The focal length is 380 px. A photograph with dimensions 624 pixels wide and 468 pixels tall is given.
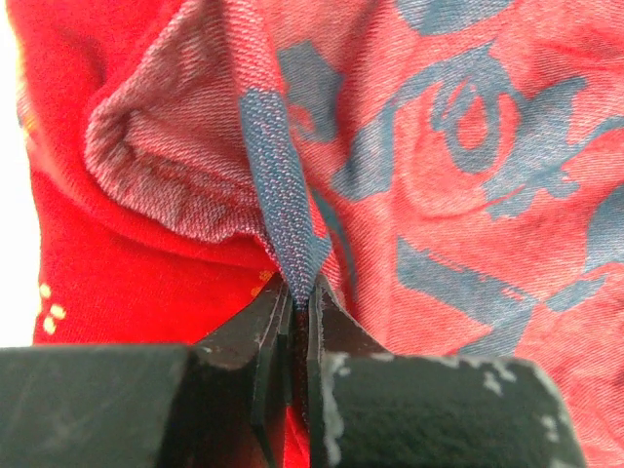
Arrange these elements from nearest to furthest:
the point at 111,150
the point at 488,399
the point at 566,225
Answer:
the point at 488,399 → the point at 111,150 → the point at 566,225

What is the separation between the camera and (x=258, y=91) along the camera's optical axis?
115 mm

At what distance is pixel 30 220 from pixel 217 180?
0.302ft

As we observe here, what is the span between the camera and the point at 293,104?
14.0 cm

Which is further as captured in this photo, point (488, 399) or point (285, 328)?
point (285, 328)

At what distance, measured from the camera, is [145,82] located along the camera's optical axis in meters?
0.12

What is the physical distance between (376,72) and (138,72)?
0.08 meters

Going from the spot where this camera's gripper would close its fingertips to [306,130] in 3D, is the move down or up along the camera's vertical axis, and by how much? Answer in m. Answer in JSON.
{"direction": "up", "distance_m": 0.056}

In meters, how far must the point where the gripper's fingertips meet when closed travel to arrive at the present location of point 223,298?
0.03

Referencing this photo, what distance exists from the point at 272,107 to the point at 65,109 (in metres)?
0.07

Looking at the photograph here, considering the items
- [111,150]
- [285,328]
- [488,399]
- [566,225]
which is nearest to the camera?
[488,399]

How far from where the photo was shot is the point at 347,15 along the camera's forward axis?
0.444ft

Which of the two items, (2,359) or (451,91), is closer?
(2,359)

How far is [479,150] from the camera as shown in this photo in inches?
6.23

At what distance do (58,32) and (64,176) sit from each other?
0.156ft

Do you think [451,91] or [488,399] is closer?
[488,399]

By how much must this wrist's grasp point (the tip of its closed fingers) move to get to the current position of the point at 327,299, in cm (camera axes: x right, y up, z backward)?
(0.8, -0.2, 4.0)

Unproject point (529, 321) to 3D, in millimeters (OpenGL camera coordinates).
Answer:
(102, -40, -180)

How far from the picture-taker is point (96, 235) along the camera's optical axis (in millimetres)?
144

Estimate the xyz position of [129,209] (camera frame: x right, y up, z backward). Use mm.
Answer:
(-66, 10, -135)

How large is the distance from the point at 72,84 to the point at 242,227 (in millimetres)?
74

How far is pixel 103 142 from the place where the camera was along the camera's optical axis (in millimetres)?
124

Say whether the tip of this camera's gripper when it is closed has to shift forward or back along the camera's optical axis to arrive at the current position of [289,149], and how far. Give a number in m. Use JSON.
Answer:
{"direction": "back", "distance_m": 0.031}

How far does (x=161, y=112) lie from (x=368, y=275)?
3.78 inches

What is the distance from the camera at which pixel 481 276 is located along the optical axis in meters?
0.17

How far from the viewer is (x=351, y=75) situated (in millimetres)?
139

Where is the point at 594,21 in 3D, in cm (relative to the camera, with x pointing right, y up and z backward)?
(11.5, 8.9, -15.6)
